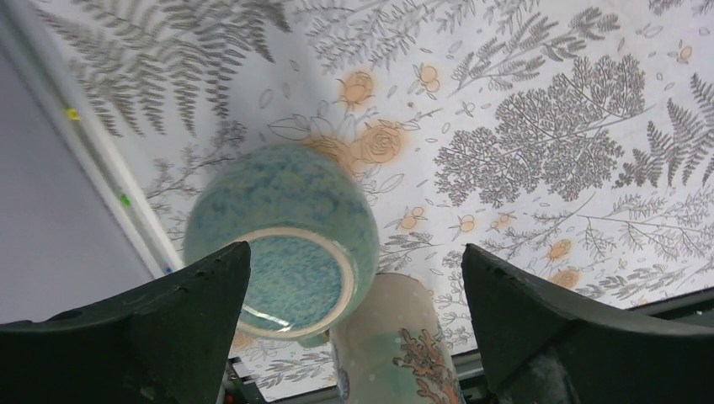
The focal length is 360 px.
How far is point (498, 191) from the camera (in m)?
0.270
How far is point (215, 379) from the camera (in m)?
0.115
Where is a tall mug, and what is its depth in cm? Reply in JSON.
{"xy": [395, 369], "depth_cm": 22.3}
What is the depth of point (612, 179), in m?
0.279
